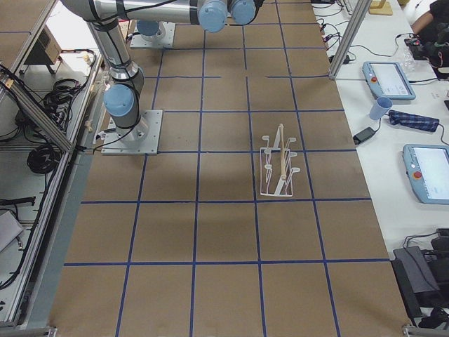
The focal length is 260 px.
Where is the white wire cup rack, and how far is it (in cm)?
(276, 161), 114.6 cm
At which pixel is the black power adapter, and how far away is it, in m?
(358, 138), 1.275 m
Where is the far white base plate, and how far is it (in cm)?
(165, 37), 156.9 cm
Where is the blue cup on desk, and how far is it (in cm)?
(382, 104), 131.3 cm
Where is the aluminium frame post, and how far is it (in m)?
(355, 29), 1.149 m
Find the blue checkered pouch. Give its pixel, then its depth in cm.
(396, 117), 133.0 cm
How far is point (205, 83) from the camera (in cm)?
139.8
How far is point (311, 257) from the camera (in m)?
0.951
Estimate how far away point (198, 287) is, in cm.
90.7
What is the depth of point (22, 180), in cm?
184.8
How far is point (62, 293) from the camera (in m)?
0.897
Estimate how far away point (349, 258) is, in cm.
95.1
